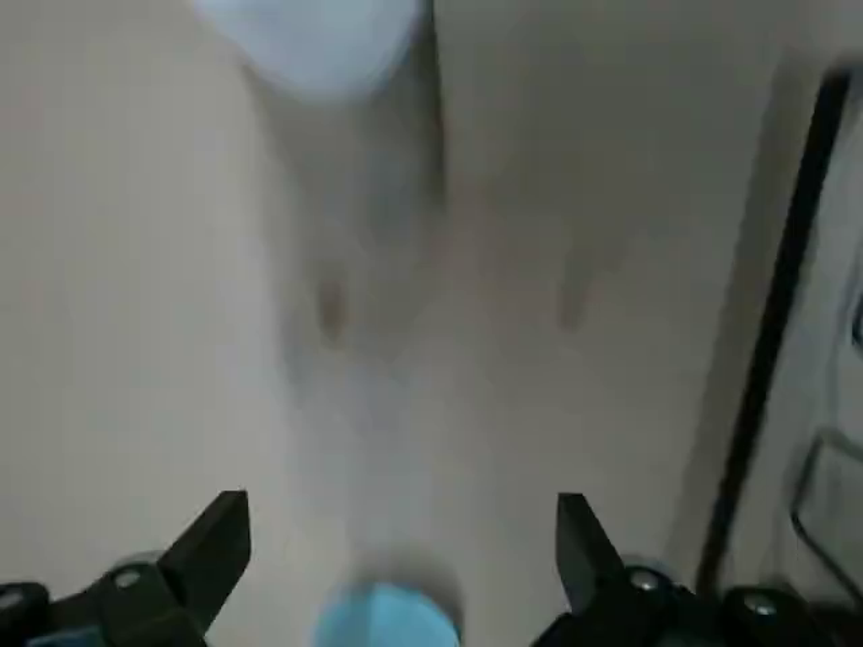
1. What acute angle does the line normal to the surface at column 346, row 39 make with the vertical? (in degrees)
approx. 62 degrees
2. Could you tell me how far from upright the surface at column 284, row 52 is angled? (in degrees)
approx. 34 degrees
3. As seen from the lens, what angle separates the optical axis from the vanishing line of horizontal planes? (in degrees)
approx. 76 degrees
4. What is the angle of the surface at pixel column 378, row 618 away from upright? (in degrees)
approx. 83 degrees
